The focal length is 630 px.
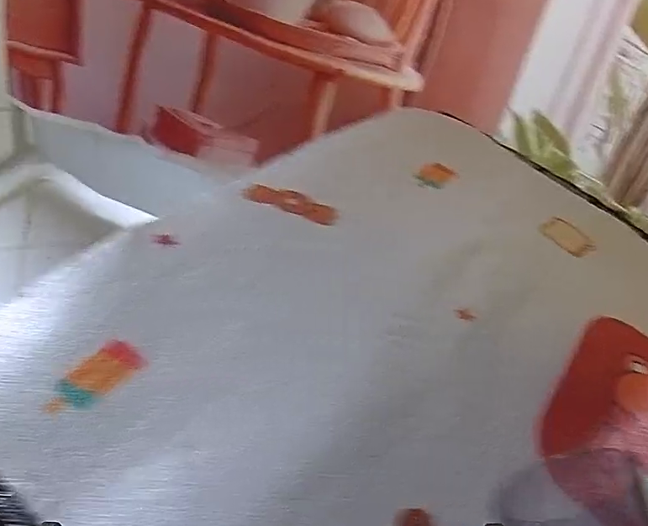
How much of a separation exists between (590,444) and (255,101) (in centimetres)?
69.4

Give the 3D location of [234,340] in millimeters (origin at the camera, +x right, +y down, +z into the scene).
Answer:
(-46, 39, 317)

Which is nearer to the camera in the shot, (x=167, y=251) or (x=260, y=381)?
(x=260, y=381)

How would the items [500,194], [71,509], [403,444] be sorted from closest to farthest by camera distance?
[71,509] → [403,444] → [500,194]

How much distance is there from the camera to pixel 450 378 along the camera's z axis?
13.11 inches

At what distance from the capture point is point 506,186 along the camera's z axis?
1.733 feet

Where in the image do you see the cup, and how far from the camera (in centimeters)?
[582, 492], 29.4 centimeters

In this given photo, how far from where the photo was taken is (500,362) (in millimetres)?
354

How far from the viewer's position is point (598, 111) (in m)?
0.687

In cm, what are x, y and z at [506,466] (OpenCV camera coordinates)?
(9.4, 10.0, 29.6)

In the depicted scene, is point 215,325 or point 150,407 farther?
point 215,325

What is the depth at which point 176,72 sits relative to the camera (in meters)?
0.909

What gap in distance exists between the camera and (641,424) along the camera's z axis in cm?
34.5

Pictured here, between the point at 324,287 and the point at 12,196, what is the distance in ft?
3.391

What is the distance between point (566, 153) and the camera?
732 millimetres

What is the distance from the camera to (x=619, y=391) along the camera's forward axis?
36.3 centimetres

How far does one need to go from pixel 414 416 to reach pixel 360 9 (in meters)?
0.598

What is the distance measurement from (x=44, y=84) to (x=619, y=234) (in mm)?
944
